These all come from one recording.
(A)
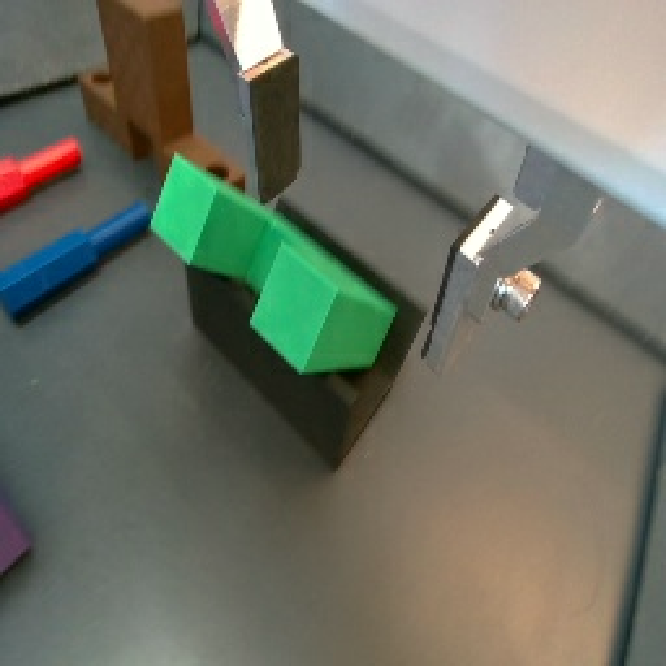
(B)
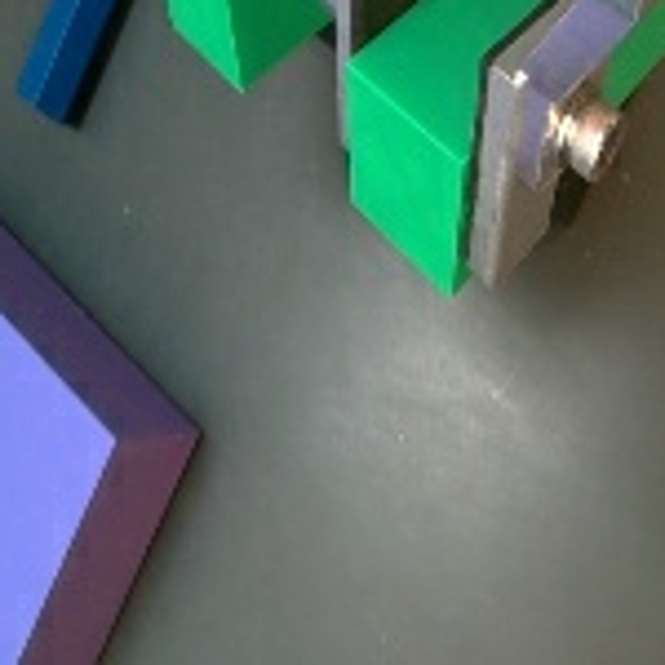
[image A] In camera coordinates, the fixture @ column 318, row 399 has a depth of 20.6 centimetres.
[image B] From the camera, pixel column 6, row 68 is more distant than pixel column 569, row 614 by 9.4 centimetres.
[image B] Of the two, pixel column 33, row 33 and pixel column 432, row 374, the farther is pixel column 33, row 33.
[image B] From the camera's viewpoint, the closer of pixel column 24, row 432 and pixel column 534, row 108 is pixel column 534, row 108.
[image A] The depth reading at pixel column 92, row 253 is 26.9 centimetres.
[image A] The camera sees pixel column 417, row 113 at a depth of 38.9 centimetres.
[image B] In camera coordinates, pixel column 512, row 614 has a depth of 22.9 centimetres.
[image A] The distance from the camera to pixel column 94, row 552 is 18.7 centimetres.
